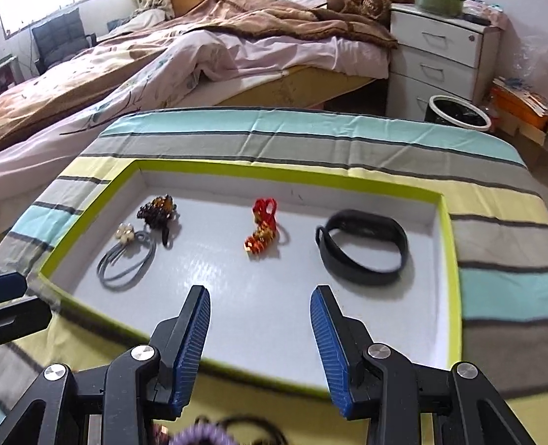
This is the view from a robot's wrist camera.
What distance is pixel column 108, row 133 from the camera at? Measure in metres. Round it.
Roughly 0.39 metres.

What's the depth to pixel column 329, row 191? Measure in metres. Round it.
It's about 0.23 metres away.

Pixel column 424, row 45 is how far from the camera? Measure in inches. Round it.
36 inches or so.

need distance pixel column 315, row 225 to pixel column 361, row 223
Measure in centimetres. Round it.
It's about 4 centimetres.

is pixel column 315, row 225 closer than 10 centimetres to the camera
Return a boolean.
false

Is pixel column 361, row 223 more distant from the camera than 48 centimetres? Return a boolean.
false

